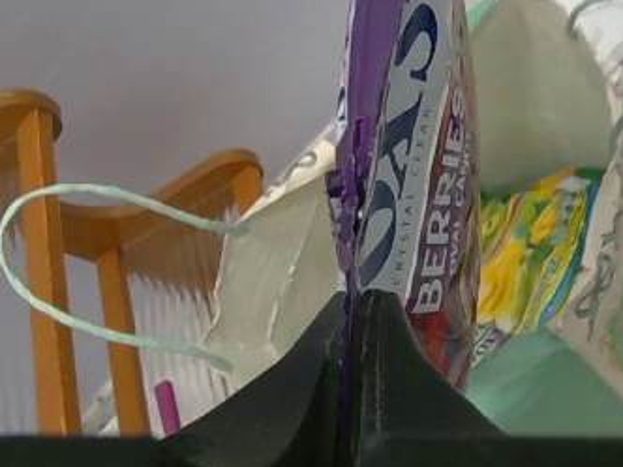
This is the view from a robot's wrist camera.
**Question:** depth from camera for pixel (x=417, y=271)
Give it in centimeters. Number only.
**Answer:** 15.3

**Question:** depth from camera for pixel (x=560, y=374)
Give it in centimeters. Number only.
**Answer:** 27.9

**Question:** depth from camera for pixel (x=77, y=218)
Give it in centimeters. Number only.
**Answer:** 50.9

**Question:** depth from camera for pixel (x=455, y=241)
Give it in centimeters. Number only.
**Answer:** 16.2

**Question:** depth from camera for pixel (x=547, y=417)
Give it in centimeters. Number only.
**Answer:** 29.9

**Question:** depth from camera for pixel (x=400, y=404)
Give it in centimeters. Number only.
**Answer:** 8.7

